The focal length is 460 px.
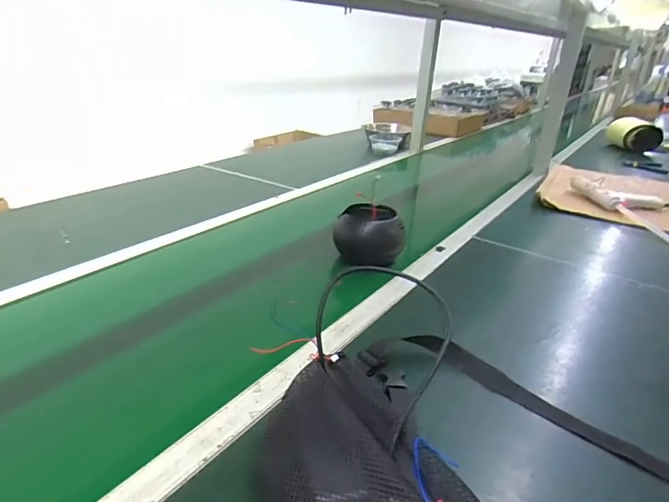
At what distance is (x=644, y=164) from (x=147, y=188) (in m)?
1.564

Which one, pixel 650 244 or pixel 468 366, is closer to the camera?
pixel 468 366

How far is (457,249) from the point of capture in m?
0.938

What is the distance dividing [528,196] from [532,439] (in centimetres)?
83.2

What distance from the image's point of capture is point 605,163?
6.634 feet

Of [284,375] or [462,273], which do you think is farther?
[462,273]

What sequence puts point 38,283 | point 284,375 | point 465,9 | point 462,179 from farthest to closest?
point 462,179 → point 465,9 → point 38,283 → point 284,375

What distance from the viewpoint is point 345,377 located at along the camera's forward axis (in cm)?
43.3

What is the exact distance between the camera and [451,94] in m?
2.309

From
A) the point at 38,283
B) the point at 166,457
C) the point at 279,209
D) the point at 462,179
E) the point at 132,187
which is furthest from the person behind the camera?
the point at 462,179

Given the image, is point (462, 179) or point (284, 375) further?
point (462, 179)

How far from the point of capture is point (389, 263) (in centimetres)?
83.1

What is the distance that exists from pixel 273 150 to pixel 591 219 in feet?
4.010

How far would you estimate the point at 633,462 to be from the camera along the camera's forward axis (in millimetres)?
475

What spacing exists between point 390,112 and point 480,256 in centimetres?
129.3

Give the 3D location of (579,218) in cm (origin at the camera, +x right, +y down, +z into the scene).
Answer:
(55.9, -7.4, 107.5)

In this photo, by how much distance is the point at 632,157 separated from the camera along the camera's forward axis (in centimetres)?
162.0

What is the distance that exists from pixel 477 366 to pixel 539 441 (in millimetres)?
114

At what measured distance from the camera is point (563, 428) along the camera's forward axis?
50.8cm

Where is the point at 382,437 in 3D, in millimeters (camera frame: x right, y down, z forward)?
(39, 154, 378)

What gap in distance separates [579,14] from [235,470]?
1328 mm

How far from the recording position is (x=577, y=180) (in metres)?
1.179

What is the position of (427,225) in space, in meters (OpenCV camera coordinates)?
(0.349, -0.097, 1.733)
